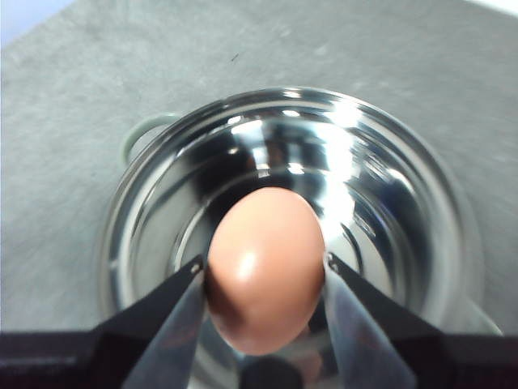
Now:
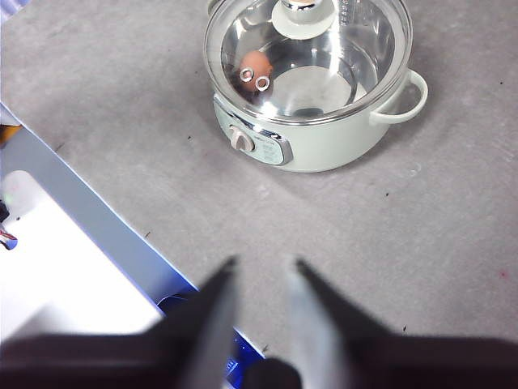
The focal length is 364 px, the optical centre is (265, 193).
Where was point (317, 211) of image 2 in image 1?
out of view
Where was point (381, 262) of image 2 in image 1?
out of view
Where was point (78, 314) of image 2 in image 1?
out of view
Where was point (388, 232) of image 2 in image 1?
out of view
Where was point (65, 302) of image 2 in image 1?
out of view
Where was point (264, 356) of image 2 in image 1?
out of view
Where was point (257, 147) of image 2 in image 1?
out of view
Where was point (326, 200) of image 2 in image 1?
out of view
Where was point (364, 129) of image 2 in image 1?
out of view
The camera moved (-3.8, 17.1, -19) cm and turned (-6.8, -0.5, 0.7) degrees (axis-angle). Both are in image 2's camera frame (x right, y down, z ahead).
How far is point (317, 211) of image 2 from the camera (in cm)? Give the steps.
In image 1: out of view, so can't triangulate
Depth ≈ 48.6 cm
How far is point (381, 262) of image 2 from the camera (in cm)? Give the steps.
In image 1: out of view, so can't triangulate
Depth ≈ 45.0 cm
